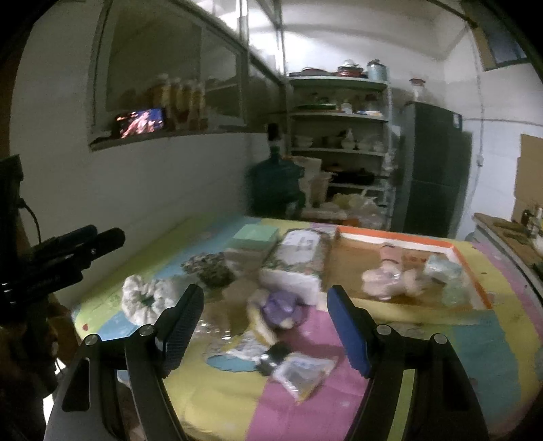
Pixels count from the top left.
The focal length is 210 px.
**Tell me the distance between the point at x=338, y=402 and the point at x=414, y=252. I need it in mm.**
roughly 357 millimetres

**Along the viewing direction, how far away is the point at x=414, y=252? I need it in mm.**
roughly 372 millimetres

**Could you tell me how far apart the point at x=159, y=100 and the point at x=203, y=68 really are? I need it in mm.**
roughly 447 millimetres

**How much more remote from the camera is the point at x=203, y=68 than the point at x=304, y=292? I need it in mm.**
roughly 412 millimetres

